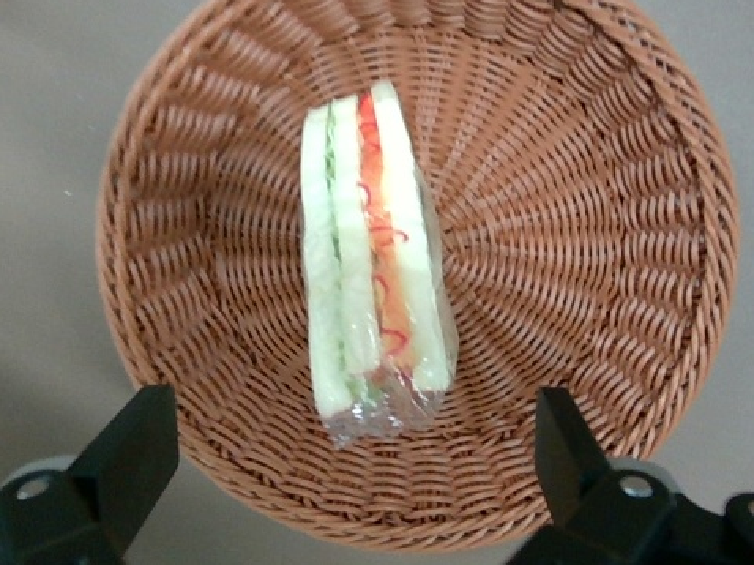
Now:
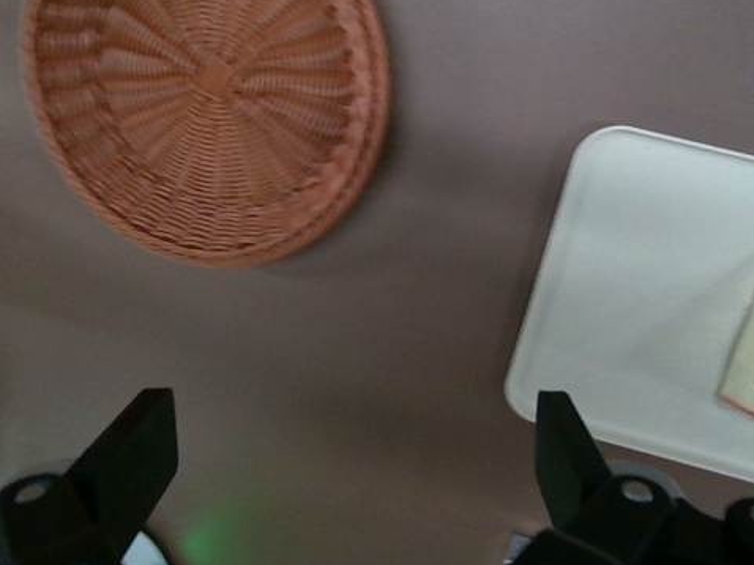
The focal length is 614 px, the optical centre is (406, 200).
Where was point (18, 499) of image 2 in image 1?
on the gripper
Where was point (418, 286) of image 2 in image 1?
out of view
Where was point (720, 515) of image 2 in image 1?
on the gripper
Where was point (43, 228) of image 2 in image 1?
[10, 375]
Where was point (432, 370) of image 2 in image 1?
out of view
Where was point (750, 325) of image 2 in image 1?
out of view
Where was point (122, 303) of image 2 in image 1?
hidden
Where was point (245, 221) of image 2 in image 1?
[385, 464]
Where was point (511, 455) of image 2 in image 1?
out of view
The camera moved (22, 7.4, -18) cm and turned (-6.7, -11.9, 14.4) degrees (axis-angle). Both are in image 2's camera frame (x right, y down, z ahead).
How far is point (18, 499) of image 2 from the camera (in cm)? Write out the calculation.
In image 1: it moves with the camera, so can't triangulate
Depth by eye ≈ 10.0 cm
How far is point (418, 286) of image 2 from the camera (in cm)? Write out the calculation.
In image 1: out of view, so can't triangulate
Depth by eye ≈ 52.5 cm
